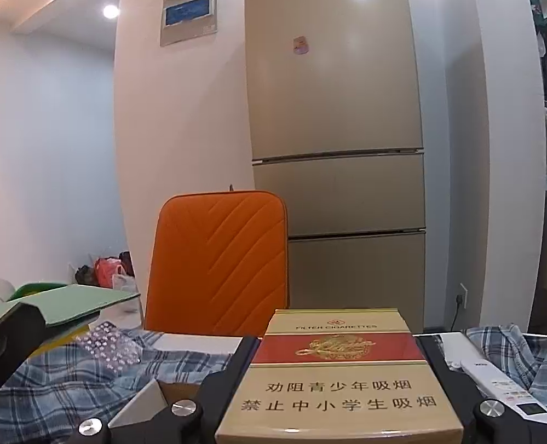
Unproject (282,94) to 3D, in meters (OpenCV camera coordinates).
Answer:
(0.016, -0.385, 0.967)

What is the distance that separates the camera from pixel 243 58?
1.457 meters

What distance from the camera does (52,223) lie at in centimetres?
246.8

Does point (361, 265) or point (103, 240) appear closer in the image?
point (361, 265)

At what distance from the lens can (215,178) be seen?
62.74 inches

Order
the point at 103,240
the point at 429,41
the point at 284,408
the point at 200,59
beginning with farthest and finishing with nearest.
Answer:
the point at 103,240 → the point at 200,59 → the point at 429,41 → the point at 284,408

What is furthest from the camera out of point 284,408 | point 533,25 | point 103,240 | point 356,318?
point 103,240

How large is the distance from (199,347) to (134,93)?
159.7 cm

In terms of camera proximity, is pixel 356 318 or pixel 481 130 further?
pixel 481 130

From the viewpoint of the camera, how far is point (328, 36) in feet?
2.968

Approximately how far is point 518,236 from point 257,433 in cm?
123.0

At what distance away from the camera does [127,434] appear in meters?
0.069

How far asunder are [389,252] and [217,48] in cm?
123.6

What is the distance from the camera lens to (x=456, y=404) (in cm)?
6.6

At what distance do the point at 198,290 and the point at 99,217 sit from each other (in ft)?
9.221

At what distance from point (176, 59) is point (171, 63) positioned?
0.030 meters

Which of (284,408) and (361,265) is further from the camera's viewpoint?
(361,265)

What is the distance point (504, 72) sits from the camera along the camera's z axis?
85.9 cm

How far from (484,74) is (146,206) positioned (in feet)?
5.382

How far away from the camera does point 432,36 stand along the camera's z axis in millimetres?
1278

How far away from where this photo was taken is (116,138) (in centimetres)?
167.0

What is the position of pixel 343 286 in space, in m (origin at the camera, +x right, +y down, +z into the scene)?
(0.221, 0.203, 1.038)

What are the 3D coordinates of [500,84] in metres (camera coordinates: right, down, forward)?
(0.727, -0.494, 0.873)
